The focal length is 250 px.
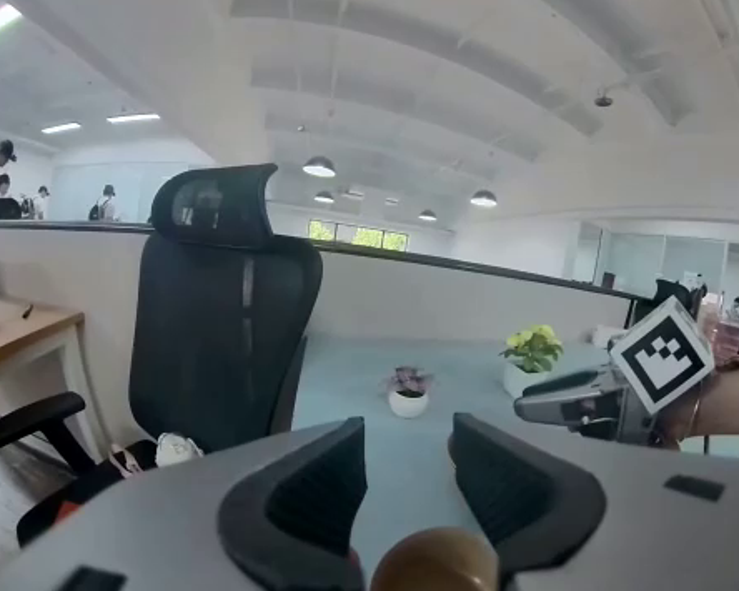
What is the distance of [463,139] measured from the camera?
3.866 m

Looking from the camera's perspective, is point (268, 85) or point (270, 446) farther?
point (268, 85)

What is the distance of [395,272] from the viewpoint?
0.707 m

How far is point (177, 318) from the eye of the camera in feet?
1.600

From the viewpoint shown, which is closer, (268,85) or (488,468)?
(488,468)

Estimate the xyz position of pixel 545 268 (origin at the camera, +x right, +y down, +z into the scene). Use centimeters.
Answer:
(328.9, -49.6, 400.5)

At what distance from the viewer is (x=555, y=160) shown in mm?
3448

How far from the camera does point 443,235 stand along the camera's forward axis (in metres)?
5.495

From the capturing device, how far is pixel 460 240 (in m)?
5.346

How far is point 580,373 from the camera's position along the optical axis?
224mm

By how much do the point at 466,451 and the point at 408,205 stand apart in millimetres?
6023

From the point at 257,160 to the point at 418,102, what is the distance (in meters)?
3.351

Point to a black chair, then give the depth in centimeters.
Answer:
(225,310), 46.2 centimeters

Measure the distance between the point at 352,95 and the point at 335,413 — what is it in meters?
4.508

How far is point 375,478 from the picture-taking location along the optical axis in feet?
0.851

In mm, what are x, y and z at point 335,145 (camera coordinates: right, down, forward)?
(-755, -2995, 4612)

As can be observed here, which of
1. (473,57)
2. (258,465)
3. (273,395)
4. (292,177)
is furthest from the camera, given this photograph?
(292,177)

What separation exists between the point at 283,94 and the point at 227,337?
15.215 feet
